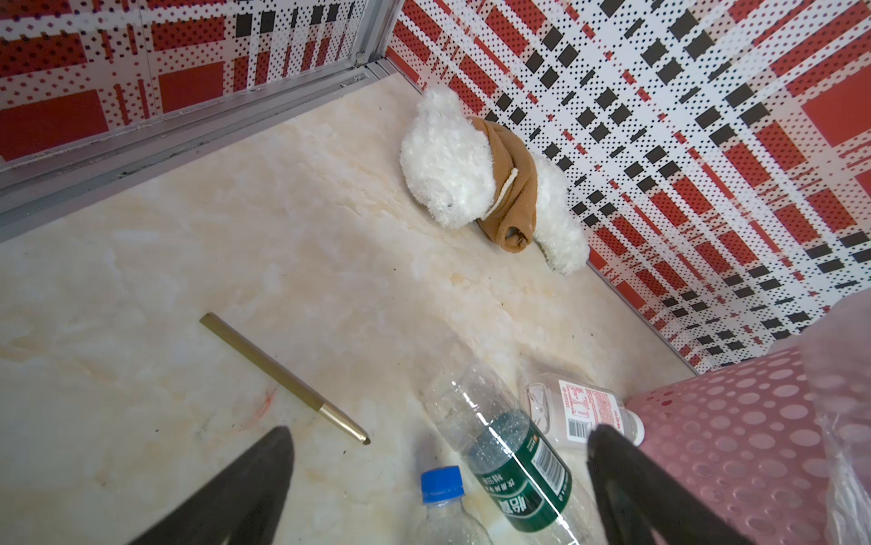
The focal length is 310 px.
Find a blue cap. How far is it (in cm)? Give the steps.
Location: (440, 481)
Edge pixels: (421, 489), (462, 480)
Size in pixels = √((462 - 421)² + (489 - 480)²) = 42 px
Physical size ≈ 2.9 cm
Distance = focal length × physical size / size in pixels = 310 × 2.9 / 42 = 21.4 cm
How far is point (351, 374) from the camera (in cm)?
24.8
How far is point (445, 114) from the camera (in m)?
0.32
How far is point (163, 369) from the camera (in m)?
0.19
